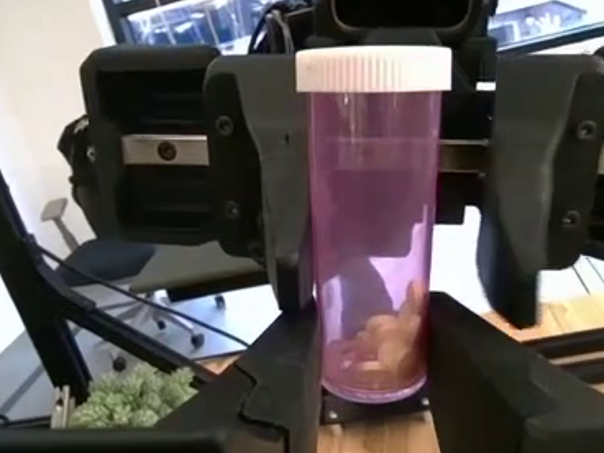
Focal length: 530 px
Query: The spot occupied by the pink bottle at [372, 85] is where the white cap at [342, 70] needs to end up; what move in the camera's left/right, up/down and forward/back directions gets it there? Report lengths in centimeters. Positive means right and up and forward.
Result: 0.5, -0.3, 0.0
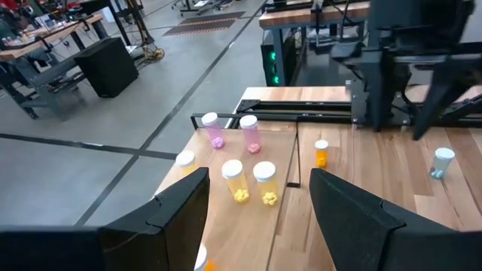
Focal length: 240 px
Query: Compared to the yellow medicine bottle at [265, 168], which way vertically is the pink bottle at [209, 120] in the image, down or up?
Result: up
